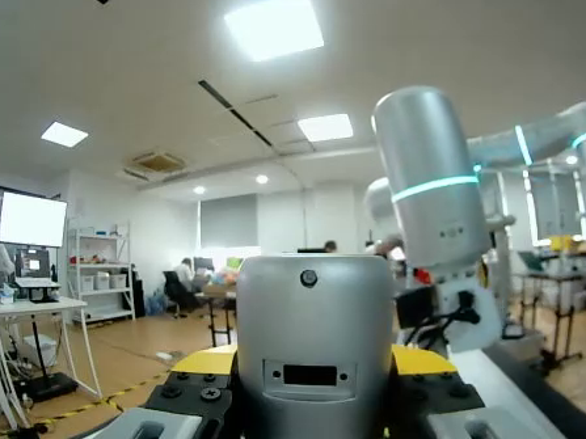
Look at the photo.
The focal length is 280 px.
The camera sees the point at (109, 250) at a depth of 4.266 metres.
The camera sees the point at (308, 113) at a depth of 3.059 metres.
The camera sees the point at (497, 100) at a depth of 2.360 metres.
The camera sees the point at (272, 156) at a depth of 4.264 metres.
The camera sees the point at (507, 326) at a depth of 1.576 metres.
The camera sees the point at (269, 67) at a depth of 2.198 metres.
